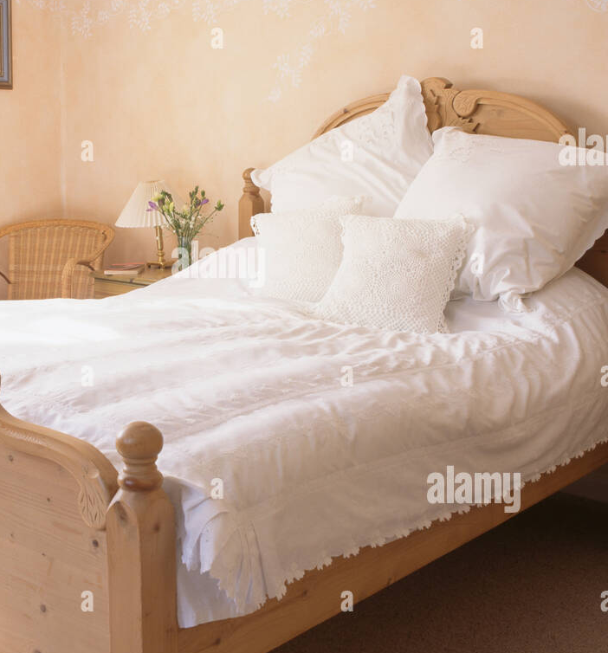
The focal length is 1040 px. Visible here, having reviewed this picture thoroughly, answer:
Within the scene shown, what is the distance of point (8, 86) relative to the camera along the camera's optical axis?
16.2 feet

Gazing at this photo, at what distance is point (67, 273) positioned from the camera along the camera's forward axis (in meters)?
4.62

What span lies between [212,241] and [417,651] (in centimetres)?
246

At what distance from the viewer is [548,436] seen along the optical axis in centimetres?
272

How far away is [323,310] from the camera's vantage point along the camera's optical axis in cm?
320

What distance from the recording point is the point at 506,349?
9.30 ft

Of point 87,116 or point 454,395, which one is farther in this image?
point 87,116

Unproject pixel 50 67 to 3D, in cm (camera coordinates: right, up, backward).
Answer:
(-128, 131, -514)

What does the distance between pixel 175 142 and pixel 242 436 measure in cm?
303

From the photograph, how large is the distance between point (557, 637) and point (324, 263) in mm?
1352

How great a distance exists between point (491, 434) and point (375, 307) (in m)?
0.67

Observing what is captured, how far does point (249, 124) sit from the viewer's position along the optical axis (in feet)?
14.7

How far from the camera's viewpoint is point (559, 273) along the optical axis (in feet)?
10.7

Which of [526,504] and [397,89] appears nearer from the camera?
[526,504]

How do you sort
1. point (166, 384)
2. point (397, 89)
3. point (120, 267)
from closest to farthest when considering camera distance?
point (166, 384), point (397, 89), point (120, 267)

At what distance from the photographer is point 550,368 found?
2824 mm

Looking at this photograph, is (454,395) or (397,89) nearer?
(454,395)

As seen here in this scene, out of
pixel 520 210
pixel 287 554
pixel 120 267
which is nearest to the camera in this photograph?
pixel 287 554

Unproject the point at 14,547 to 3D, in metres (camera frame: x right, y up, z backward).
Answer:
(-0.54, -0.41, -1.90)

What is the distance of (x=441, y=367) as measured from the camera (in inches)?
104

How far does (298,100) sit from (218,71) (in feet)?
1.57

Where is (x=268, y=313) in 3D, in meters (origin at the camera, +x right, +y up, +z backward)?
(-0.11, 0.04, -3.18)

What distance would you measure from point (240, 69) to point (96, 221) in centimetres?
120
